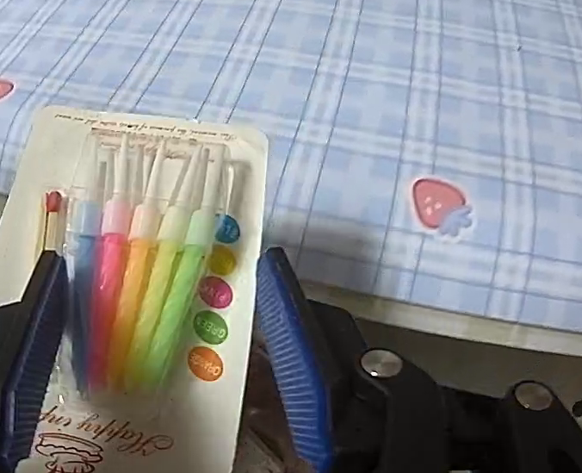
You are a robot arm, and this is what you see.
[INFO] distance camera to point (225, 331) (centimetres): 12.7
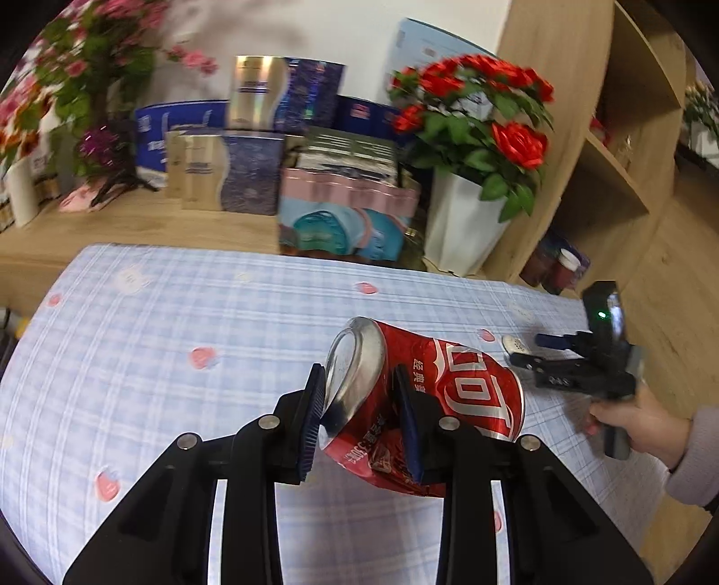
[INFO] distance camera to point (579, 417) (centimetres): 27.3
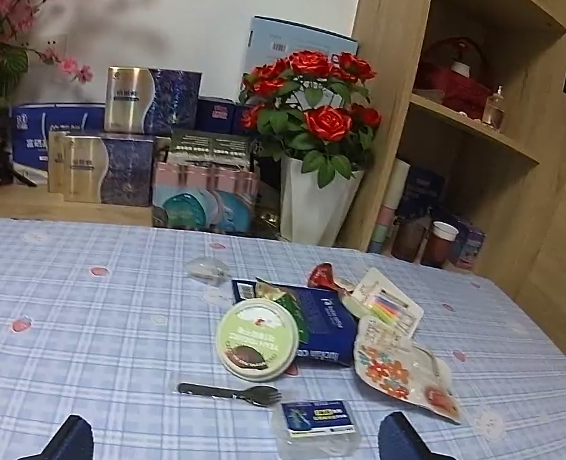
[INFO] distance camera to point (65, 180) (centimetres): 81.4
